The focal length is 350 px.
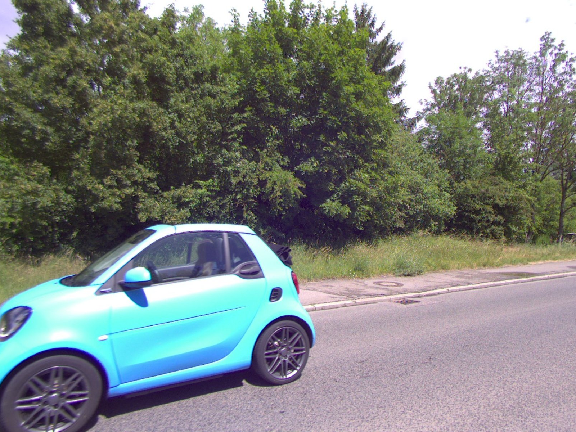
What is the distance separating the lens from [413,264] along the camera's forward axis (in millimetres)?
10921

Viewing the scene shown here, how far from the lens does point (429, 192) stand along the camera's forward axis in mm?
17295

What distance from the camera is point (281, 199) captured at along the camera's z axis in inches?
483

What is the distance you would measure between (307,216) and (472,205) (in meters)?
10.9

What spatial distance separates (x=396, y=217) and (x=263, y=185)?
6859 millimetres

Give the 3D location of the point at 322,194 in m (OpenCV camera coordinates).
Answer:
(1.31, -0.79, 13.71)

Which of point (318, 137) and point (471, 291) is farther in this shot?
point (318, 137)

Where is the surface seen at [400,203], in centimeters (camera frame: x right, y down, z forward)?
(581, -62, 1824)

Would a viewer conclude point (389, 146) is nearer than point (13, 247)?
No

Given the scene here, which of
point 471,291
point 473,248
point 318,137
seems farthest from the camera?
point 473,248

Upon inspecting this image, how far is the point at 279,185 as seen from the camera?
12.1 metres

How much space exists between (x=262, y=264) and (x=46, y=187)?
7.77 meters

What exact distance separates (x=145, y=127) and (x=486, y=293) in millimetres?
9674

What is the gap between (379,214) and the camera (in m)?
15.4

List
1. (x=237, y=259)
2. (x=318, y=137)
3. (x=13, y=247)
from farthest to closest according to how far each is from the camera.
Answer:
(x=318, y=137)
(x=13, y=247)
(x=237, y=259)

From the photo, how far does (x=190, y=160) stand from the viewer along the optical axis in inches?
443

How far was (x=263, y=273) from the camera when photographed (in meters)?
3.69

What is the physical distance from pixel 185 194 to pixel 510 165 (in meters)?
19.8

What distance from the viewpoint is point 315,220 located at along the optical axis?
1522cm

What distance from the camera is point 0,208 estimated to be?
30.1ft

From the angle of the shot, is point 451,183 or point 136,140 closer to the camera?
point 136,140

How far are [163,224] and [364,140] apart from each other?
27.9 ft

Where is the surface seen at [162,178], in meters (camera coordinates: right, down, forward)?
(-4.43, -1.29, 12.60)
